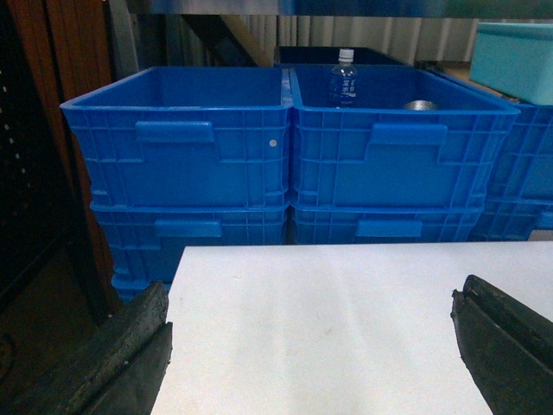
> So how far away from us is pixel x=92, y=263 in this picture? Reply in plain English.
In camera coordinates, pixel x=92, y=263 has a depth of 1025 mm.
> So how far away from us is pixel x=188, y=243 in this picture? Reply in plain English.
In camera coordinates, pixel x=188, y=243 has a depth of 564 mm.
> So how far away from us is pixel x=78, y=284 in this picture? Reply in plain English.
In camera coordinates, pixel x=78, y=284 has a depth of 1037 mm.
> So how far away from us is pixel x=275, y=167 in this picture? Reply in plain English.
In camera coordinates, pixel x=275, y=167 has a depth of 508 mm.
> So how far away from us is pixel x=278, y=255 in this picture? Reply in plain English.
In camera coordinates, pixel x=278, y=255 has a depth of 527 mm.
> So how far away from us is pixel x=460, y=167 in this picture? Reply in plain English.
In camera coordinates, pixel x=460, y=167 has a depth of 514 mm.
